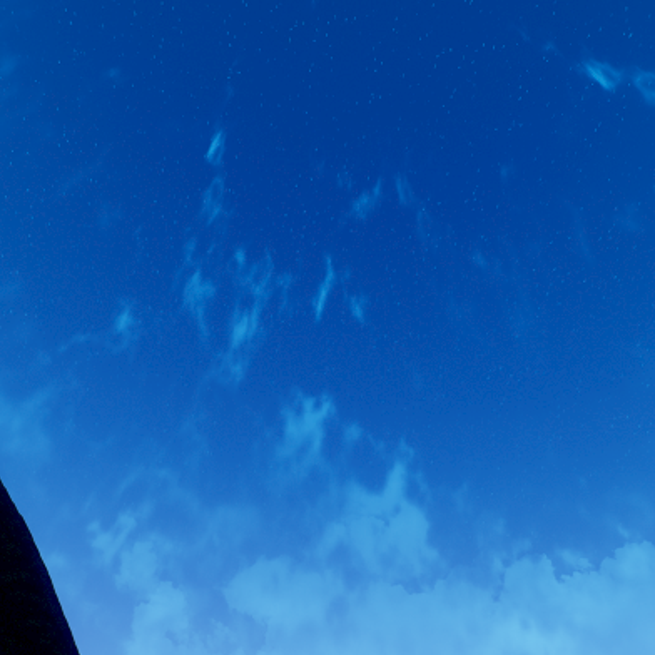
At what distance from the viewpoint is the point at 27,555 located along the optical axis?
9805mm

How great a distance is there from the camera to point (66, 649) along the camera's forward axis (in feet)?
27.6

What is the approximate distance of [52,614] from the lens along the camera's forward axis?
8948mm

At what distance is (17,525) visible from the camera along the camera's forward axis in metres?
10.4

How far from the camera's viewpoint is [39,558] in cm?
1009
